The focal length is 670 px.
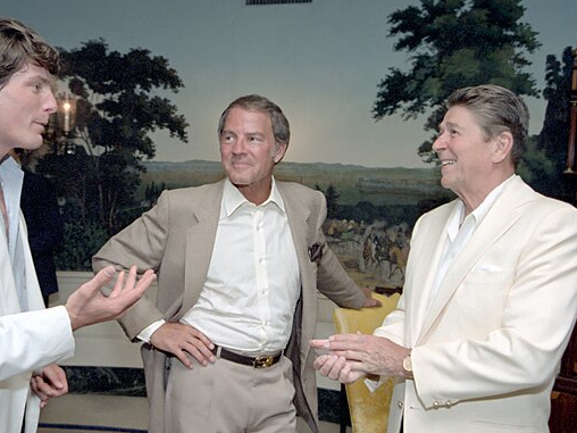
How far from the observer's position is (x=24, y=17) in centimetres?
593

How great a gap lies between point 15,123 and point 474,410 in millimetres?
1522

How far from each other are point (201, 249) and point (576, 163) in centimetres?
255

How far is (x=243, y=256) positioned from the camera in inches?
102

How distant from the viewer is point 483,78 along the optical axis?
5.22 m

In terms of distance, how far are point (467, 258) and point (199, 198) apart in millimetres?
1101

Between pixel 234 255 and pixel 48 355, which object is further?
pixel 234 255

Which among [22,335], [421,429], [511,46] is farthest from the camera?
[511,46]

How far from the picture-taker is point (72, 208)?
6017 mm

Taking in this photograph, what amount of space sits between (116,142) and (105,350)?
6.25 feet

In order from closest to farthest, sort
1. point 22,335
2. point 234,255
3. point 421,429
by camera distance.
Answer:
point 22,335
point 421,429
point 234,255

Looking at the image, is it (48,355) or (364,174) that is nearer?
(48,355)

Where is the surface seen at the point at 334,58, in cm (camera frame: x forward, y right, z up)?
(573, 38, 133)

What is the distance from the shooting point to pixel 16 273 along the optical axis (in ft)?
5.87

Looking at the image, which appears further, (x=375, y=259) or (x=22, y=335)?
(x=375, y=259)

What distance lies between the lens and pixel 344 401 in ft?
15.7

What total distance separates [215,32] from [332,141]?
1448mm

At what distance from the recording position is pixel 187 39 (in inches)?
237

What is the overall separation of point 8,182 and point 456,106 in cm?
141

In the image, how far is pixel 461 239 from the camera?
7.19 feet

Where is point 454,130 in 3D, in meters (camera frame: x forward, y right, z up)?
(2.19, 0.53, 0.28)

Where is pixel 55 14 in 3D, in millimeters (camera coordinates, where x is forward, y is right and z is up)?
(5943, -2094, 1812)

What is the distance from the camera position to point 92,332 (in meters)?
6.01
